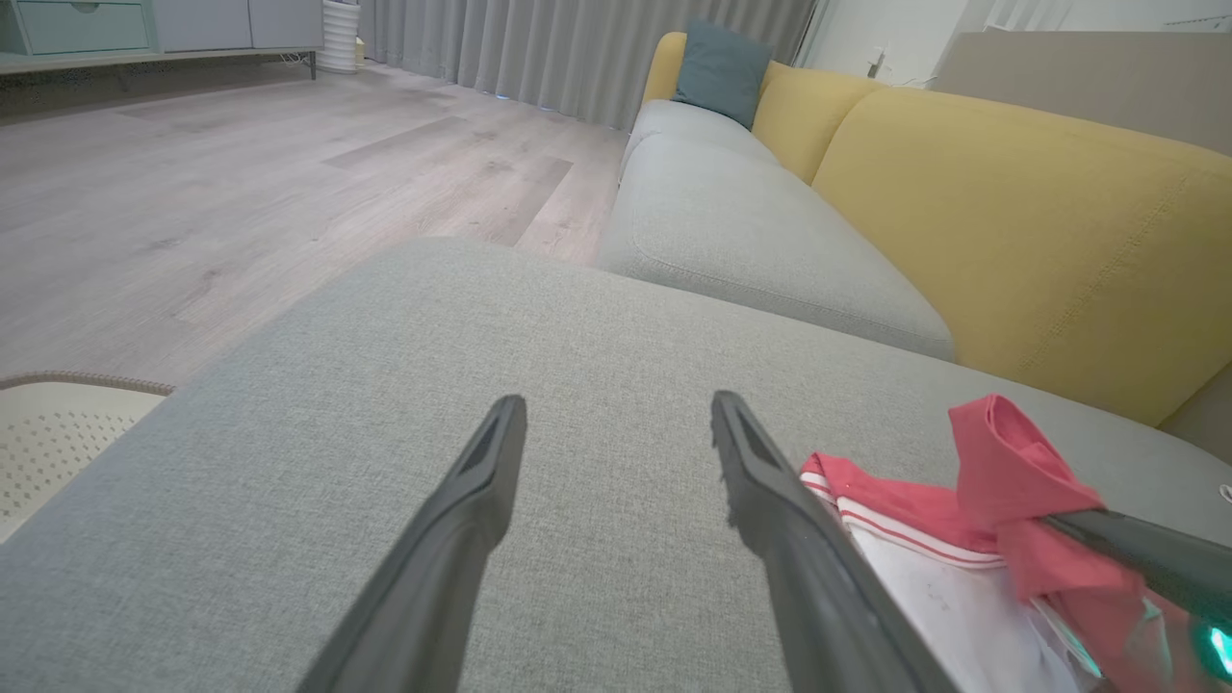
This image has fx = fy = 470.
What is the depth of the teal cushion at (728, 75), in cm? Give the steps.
Physical size ≈ 42.8 cm
Endpoints: (684, 61), (759, 86)
Size in pixels = sqrt((759 - 684)^2 + (86 - 61)^2) = 79 px
Depth = focal length * physical size / size in pixels = 470 * 42.8 / 79 = 254.6 cm
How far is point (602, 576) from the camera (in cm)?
22.2
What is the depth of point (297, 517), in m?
0.212
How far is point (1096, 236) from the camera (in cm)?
59.6
